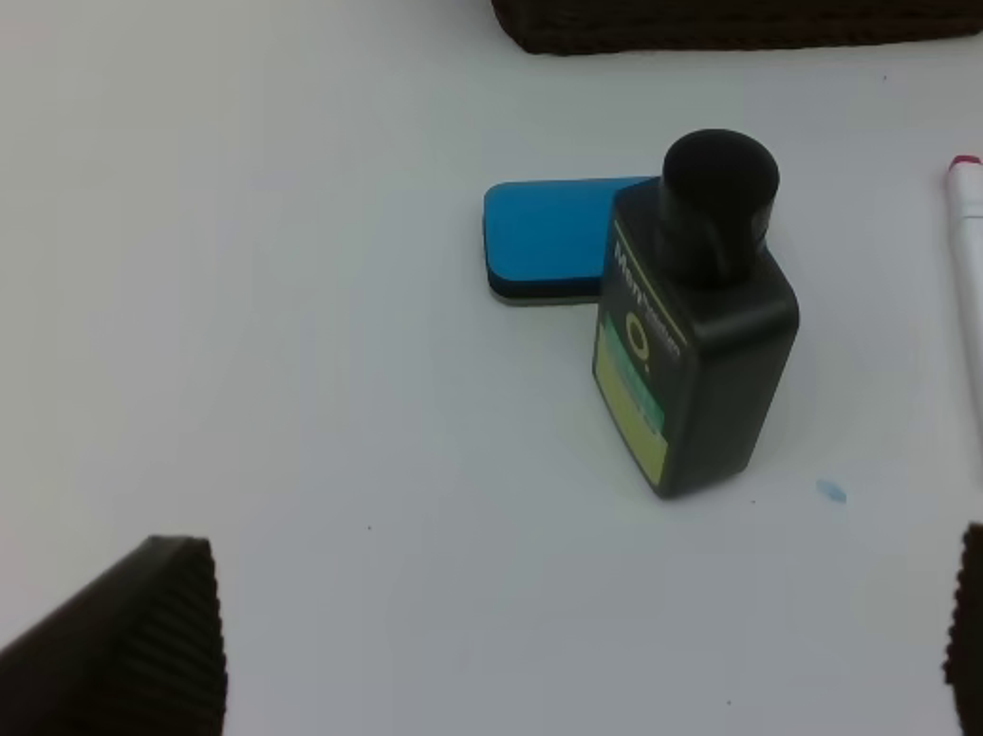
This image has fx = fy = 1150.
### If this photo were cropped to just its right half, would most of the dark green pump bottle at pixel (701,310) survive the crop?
yes

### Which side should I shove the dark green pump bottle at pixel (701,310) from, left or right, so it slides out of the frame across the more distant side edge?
right

